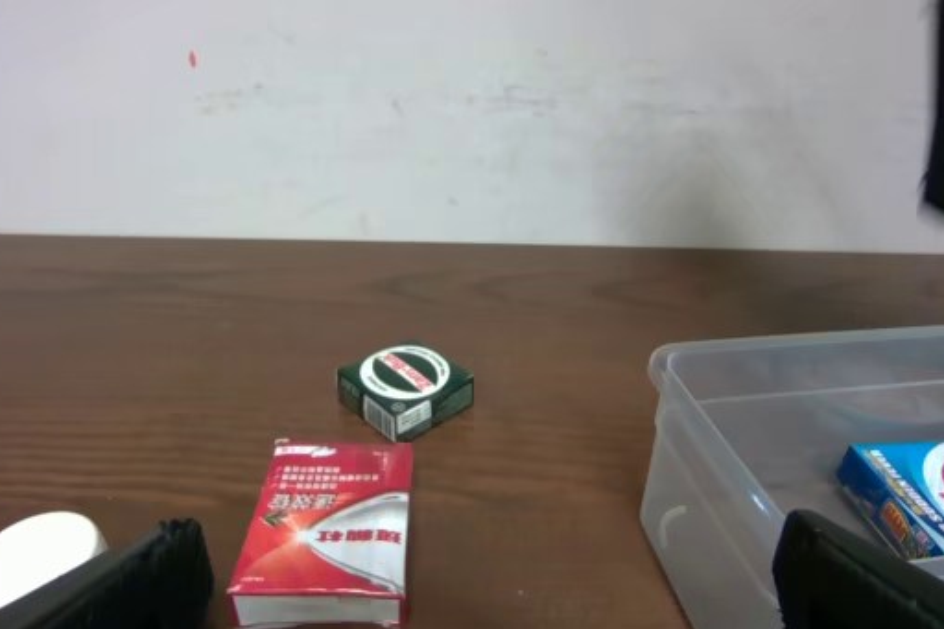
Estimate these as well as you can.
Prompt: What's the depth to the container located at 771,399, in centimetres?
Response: ~31.0 cm

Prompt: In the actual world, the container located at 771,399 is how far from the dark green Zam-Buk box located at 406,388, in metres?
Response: ~0.203 m

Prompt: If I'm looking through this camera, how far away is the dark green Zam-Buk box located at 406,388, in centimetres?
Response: ~36.2 cm

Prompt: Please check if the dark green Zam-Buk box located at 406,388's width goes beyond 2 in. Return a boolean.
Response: True

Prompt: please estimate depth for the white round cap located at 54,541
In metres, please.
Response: ~0.165 m

